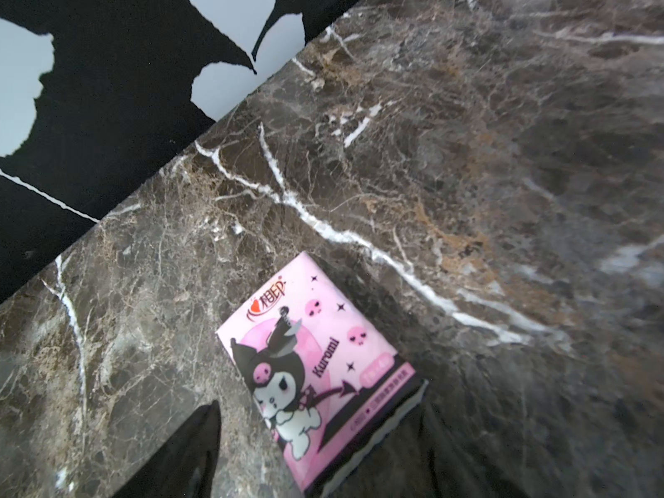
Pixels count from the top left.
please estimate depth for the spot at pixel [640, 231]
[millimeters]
118
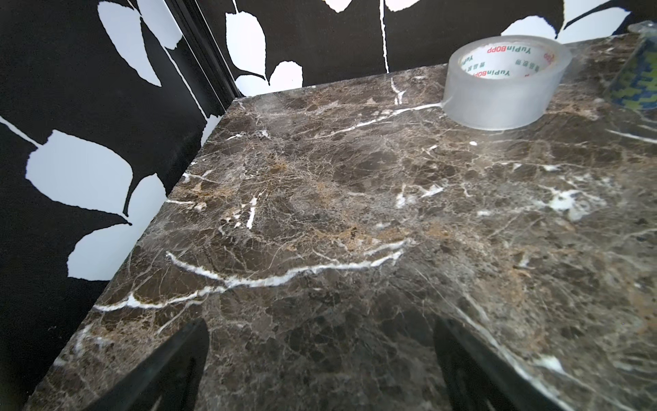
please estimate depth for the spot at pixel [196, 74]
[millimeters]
393
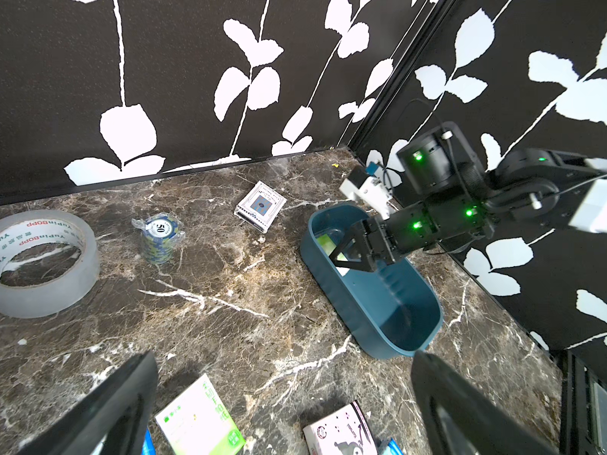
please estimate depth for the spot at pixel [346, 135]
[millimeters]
811
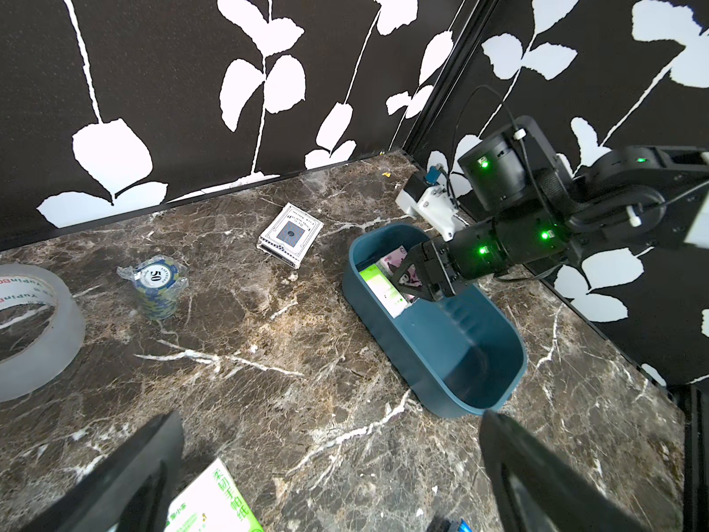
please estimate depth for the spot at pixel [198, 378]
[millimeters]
295
